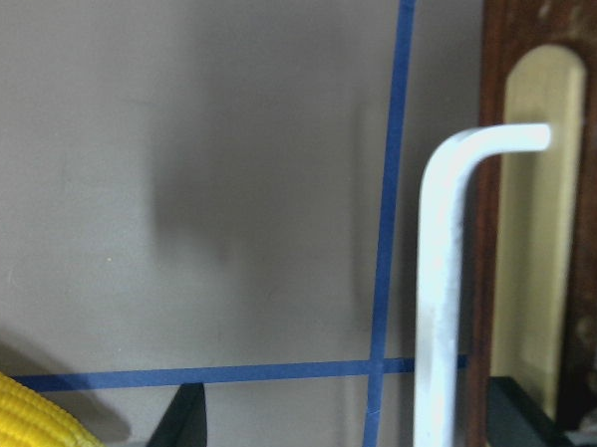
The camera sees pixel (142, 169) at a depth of 10.0 in.
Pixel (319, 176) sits 10.8 in from the camera.
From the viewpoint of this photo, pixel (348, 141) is 10.8 in away.
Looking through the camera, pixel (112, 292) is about 10.2 in away.
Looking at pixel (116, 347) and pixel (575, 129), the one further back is pixel (116, 347).
